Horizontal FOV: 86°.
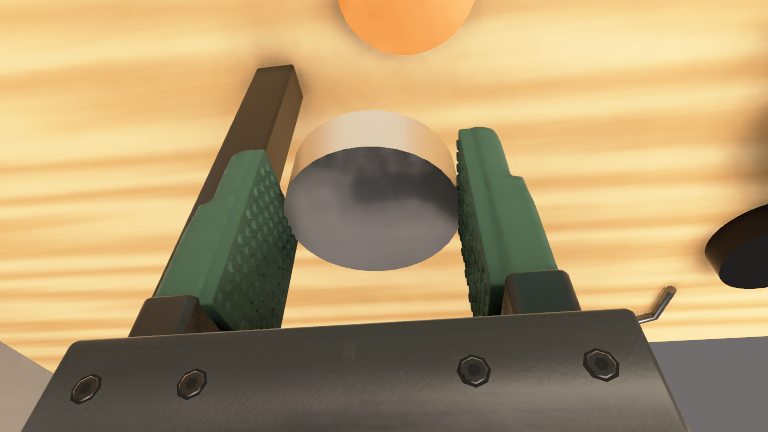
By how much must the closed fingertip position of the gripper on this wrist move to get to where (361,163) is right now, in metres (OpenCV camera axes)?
(-0.002, -0.006, -0.014)

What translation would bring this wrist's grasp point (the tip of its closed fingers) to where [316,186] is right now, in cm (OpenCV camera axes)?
(-1.5, 0.0, -0.8)

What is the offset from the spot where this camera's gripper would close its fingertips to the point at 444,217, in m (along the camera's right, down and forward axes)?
(0.024, 0.009, 0.001)

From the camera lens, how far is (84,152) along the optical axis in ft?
1.08

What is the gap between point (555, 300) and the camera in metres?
0.07

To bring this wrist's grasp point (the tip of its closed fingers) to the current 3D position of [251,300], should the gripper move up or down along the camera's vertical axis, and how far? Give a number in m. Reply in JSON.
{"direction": "down", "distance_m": 0.030}

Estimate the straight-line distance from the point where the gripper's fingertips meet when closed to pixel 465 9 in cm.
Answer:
15.2

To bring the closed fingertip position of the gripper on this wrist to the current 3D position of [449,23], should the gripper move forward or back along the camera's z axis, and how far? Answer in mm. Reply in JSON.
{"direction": "forward", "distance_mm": 104}

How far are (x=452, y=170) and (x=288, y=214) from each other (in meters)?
0.05

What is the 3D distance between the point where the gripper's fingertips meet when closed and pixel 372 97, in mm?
179

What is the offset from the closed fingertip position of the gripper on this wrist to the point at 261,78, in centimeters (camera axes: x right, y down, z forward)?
(-7.4, -7.9, 13.4)

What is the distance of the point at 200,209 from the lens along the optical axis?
104mm

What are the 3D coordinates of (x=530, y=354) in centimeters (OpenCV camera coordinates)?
(2.2, 2.0, 6.1)

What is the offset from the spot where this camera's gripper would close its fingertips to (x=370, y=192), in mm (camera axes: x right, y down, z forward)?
(1, 2, -7)

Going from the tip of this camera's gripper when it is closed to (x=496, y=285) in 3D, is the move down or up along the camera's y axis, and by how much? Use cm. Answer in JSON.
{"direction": "down", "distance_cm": 2.2}

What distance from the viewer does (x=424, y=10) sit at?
230 mm

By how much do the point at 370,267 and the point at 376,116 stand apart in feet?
0.18

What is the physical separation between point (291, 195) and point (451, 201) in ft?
0.16

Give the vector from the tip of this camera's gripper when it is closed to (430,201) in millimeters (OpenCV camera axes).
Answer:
(19, 5, -4)

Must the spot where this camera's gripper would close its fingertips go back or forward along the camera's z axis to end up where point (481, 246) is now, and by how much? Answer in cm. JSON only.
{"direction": "back", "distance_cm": 4.4}
